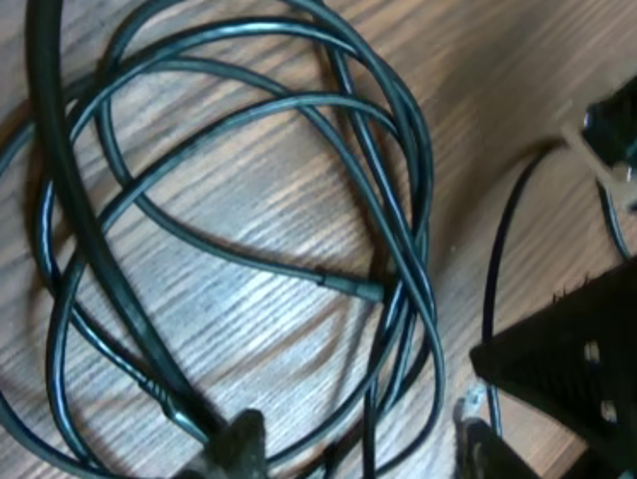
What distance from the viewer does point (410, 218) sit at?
21.9 cm

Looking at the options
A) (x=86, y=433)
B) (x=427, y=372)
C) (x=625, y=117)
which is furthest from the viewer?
(x=427, y=372)

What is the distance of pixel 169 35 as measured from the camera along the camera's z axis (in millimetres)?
157

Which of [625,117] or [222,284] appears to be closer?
[625,117]

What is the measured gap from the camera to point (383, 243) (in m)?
0.219

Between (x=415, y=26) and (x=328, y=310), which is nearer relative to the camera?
(x=415, y=26)

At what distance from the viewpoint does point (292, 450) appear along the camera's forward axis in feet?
0.751

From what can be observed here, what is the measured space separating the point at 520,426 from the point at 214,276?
21.8 cm

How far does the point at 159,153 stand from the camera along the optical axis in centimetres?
16.8

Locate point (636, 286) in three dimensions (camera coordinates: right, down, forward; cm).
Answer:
(9.3, 1.4, 15.4)

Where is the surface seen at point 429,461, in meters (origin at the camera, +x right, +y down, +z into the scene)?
(0.058, 0.115, 0.282)

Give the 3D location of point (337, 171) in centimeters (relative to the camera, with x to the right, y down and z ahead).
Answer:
(0.7, -2.4, 19.9)

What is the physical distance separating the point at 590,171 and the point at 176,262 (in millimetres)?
204

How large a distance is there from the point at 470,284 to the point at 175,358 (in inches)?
5.27

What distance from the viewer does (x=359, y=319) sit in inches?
8.93

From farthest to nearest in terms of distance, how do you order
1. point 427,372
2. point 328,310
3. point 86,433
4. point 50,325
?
point 427,372
point 328,310
point 86,433
point 50,325

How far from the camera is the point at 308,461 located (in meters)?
0.240

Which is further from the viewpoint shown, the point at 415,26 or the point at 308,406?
the point at 308,406

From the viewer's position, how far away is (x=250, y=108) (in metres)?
0.174

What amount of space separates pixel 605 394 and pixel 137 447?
159mm

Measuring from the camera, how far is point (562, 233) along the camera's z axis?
272 mm

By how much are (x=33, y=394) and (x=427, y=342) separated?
0.485ft

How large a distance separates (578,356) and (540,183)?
10.1 cm
